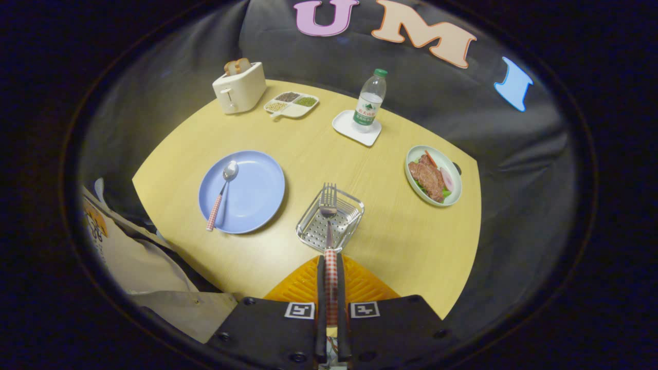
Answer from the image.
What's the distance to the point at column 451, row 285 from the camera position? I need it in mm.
It's 286 mm away.
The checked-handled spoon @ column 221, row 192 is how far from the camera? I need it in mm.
319 mm.
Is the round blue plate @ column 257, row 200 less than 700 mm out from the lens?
yes
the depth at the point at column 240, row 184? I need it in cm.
I'd estimate 35.2 cm.
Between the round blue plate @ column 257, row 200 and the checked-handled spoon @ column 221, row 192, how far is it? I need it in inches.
Straight line: 3.5 in.
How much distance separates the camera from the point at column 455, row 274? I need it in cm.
I'd estimate 30.0 cm.
